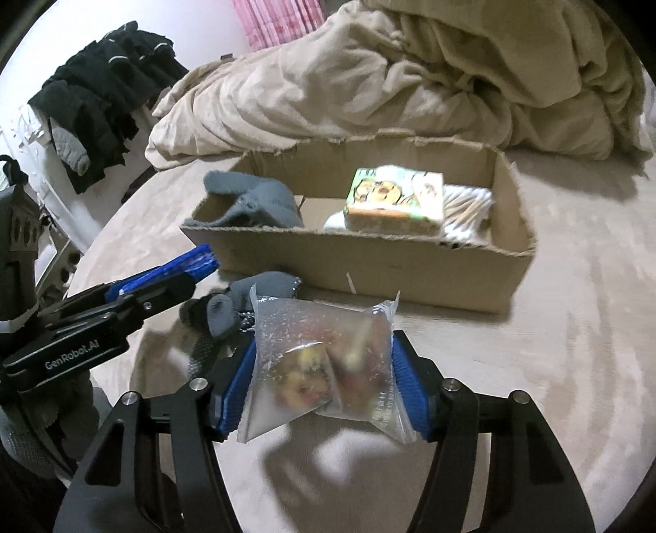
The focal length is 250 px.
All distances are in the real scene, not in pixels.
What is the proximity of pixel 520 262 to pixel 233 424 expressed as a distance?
145mm

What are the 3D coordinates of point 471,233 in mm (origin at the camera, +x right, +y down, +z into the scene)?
(99, -24, 148)

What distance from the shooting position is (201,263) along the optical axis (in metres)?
0.16

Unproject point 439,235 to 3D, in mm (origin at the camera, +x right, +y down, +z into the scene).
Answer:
(72, -21, 146)

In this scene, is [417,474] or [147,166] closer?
[417,474]

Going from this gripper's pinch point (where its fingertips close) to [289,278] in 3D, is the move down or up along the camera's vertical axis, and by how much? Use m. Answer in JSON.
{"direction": "up", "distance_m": 0.030}

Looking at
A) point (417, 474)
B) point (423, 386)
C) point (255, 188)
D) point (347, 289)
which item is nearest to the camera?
point (423, 386)

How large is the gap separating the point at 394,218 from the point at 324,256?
0.159 ft

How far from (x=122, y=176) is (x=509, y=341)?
2.07 meters

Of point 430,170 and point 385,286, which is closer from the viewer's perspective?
point 385,286

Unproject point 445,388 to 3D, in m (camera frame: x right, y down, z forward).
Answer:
(0.038, 0.037, 0.067)

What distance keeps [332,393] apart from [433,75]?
1.227ft

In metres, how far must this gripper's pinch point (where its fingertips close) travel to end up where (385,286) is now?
0.06

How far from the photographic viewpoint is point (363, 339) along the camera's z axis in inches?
3.73

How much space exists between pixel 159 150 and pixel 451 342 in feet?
2.87

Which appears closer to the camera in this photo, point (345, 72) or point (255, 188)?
point (255, 188)

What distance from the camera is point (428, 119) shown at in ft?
0.88

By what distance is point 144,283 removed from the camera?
0.433ft

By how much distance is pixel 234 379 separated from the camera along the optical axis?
0.259 ft

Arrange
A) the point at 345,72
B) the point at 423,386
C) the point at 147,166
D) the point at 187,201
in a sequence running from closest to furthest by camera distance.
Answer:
the point at 423,386, the point at 345,72, the point at 187,201, the point at 147,166

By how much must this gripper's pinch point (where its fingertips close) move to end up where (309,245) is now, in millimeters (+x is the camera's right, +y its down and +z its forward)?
(-10, -50, 20)

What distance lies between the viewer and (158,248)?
0.32 metres

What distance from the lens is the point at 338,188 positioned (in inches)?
9.86

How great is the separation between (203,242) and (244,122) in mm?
319

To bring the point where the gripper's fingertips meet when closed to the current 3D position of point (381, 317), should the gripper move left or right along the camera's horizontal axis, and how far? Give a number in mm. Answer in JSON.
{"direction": "right", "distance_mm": 23}

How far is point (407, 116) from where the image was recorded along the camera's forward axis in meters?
0.27

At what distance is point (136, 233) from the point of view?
0.39 metres
